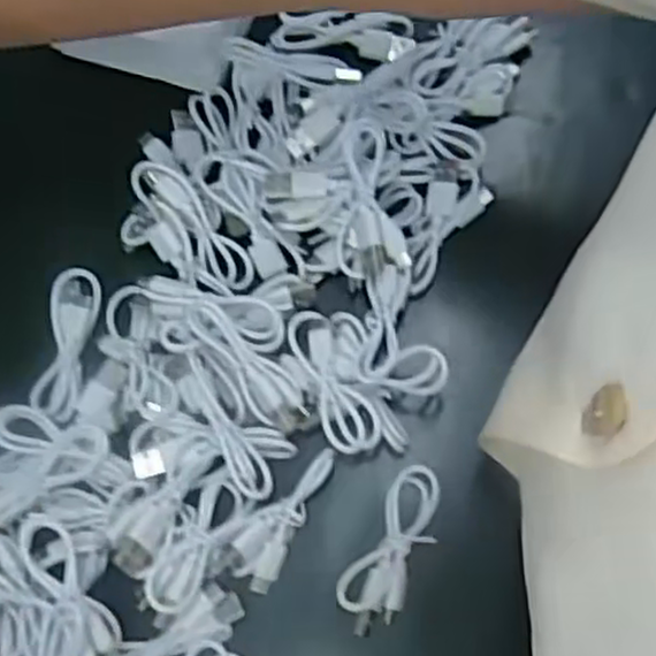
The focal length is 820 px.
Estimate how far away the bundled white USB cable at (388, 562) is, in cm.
36.3
